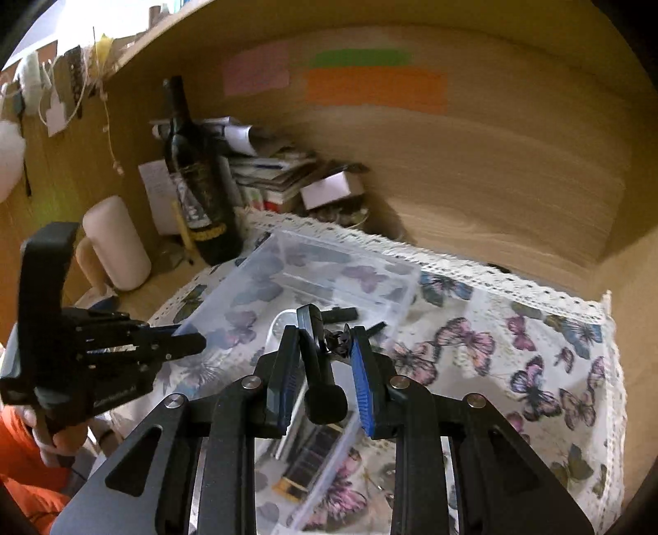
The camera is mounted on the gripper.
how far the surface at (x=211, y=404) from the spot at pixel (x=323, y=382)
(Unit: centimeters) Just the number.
5.0

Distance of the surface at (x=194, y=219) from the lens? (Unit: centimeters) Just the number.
31.9

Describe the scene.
A black gripper reaches over a clear plastic box holding a few items, set on a lace-edged cloth printed with butterflies. Behind it are a dark bottle, a mug and a pile of papers against a wooden surface with coloured paper strips. At the left, another black gripper is held by someone with an orange sleeve.

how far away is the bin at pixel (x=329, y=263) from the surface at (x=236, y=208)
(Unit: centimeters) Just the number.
17.5

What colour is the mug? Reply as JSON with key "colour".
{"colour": "pale pink"}

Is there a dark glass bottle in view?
Yes, standing at the back left.

